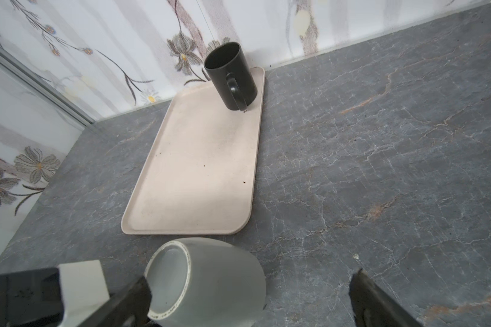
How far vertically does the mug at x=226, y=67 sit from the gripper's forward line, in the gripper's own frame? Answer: 8.0 cm up
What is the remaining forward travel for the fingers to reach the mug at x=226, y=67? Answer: roughly 34.7 cm
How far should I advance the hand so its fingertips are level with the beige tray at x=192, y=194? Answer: roughly 25.4 cm
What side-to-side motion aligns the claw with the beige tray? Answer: 10.0 cm left
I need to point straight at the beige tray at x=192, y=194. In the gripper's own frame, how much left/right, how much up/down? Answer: 10.0 cm left and 11.4 cm down
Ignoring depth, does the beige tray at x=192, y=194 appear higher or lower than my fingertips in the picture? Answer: higher
